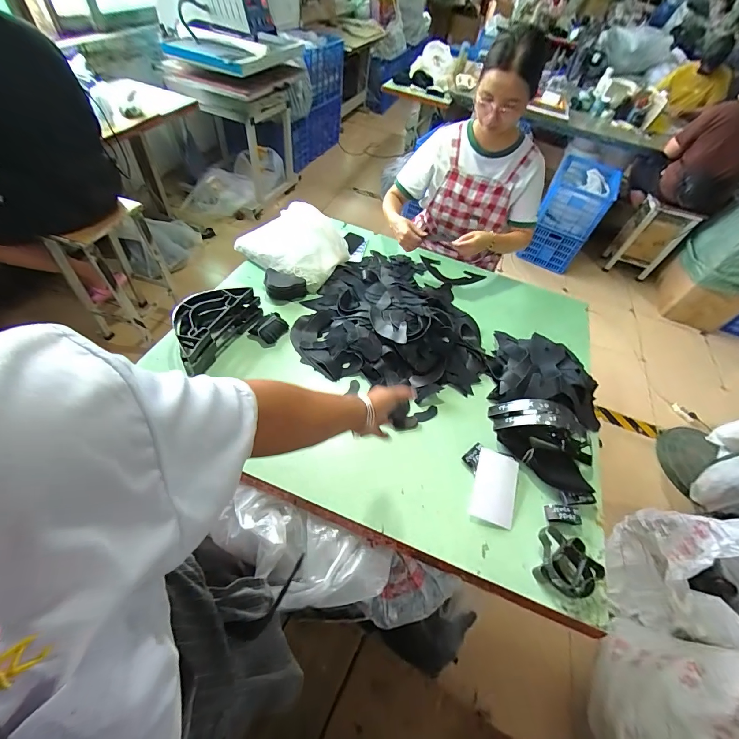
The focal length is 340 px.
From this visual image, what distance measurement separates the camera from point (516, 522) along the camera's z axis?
2.452ft

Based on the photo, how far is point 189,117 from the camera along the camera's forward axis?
70.63 inches

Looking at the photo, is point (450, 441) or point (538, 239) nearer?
point (450, 441)

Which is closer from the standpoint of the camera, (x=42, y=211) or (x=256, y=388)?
(x=256, y=388)

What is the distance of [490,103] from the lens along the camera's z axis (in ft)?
3.10

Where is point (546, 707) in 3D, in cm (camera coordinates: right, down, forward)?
(55.5, 105.8, 106.5)

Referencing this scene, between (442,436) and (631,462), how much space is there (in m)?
1.38

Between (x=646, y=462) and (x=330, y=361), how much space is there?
171.2cm

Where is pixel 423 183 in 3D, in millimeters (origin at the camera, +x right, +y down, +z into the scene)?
(186, -648, 1185)

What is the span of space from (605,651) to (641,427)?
117.7 centimetres

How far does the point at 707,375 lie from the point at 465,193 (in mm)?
2116

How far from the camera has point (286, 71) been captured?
1.61 meters

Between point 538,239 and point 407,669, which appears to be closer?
point 407,669

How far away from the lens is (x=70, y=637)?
0.421ft

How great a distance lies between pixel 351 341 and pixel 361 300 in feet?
0.60

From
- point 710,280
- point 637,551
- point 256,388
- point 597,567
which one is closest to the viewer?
point 256,388

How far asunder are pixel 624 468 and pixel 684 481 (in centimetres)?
30.1

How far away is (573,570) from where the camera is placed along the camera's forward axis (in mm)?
700

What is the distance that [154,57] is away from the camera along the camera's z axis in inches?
53.32

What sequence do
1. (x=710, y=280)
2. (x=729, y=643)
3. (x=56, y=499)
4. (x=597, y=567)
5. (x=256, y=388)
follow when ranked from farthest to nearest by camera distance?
(x=710, y=280)
(x=729, y=643)
(x=597, y=567)
(x=256, y=388)
(x=56, y=499)

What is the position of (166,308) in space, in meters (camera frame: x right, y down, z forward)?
(-0.991, -0.296, 1.665)

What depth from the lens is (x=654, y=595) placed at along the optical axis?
1.22m

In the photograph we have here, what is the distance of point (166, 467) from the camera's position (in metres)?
0.19
